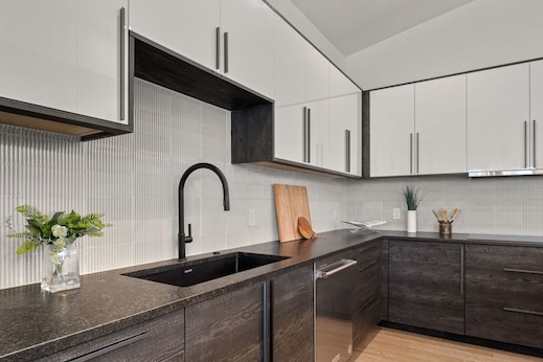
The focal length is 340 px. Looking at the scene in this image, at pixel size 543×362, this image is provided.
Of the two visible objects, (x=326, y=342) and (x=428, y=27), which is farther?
(x=428, y=27)

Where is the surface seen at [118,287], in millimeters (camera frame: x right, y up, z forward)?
(-539, -378, 1235)

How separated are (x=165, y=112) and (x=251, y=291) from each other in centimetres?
104

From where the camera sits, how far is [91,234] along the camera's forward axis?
122 centimetres

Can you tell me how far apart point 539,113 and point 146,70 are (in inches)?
113

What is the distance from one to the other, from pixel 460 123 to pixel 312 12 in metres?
1.62

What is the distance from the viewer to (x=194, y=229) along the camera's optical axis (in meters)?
1.95

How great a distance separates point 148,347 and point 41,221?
0.57m

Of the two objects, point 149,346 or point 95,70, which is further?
point 95,70

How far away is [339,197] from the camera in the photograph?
366cm

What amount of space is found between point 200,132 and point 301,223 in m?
1.18

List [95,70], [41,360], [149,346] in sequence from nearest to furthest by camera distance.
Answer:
1. [41,360]
2. [149,346]
3. [95,70]

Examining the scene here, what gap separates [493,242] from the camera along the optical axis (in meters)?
2.56

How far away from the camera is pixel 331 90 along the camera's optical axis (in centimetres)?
287

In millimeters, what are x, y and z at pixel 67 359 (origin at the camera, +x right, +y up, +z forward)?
(-465, -410, 798)

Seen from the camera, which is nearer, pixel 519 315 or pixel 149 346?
pixel 149 346

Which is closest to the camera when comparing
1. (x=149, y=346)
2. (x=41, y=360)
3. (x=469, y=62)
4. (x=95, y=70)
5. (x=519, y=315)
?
(x=41, y=360)

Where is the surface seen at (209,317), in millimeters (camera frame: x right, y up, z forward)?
(-213, -477, 1192)

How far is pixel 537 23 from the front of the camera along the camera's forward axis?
2.89 meters

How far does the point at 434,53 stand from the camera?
3.32 meters

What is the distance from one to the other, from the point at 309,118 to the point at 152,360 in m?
1.91

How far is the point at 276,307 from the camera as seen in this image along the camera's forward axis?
5.04ft

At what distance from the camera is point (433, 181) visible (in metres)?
3.33
